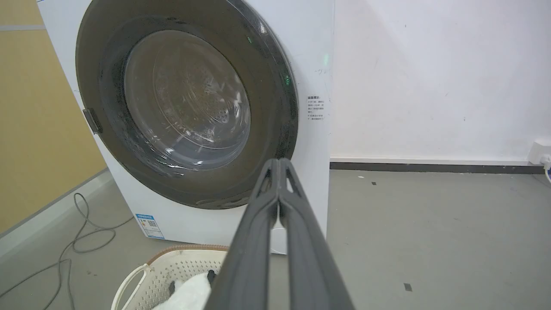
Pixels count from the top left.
(1) What depth would a depth sensor at the camera report for the spot at pixel (376, 229)?
Solution: 714 mm.
(2) Tell me how far into the scene the spot at pixel (138, 52) sits, measured from the camera.
Solution: 425 mm.
(3) The spot at pixel (163, 119) and the spot at pixel (503, 69): which of them is farther from the lens?
Solution: The spot at pixel (503, 69).
(4) Now find how far the spot at pixel (128, 217) is from the spot at pixel (376, 229).
Solution: 986 mm.
(5) Report the point-to-point distance between the spot at pixel (307, 41) and the spot at pixel (370, 106).
Solution: 625 mm.
(6) What's the z-distance of the spot at pixel (370, 106) from the camera?
Solution: 869 mm.
(7) checking depth order, the spot at pixel (128, 217) or the spot at pixel (307, 41) nearer the camera?
Solution: The spot at pixel (307, 41).
